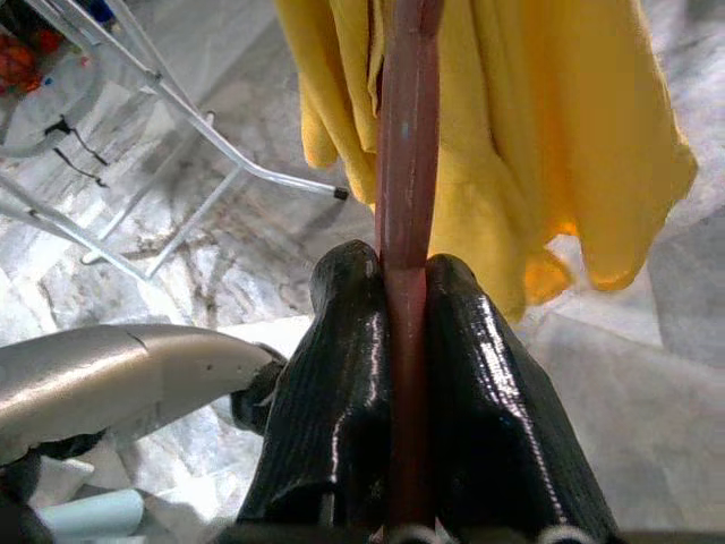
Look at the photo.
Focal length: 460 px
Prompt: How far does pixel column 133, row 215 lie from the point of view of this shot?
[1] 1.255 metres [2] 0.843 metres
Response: 1

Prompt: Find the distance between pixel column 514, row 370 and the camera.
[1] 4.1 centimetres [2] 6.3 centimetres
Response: 2

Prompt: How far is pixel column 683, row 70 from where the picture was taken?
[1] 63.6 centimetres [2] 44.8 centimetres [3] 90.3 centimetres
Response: 3

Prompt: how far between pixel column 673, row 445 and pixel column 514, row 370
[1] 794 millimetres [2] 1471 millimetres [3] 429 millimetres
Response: 1

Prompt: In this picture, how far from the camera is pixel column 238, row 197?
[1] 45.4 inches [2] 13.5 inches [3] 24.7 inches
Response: 1

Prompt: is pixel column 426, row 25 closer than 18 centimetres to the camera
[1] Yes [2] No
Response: 1

